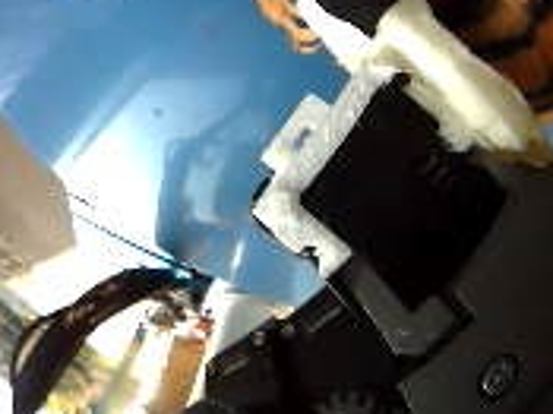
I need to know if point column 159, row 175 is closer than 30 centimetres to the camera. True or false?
True.

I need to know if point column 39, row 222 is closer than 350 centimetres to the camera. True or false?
True.

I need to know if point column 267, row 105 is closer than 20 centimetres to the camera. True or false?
True.

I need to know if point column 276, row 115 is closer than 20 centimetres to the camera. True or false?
True.

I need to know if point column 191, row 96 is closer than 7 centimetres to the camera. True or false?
False.

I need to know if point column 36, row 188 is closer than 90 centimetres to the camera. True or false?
False.

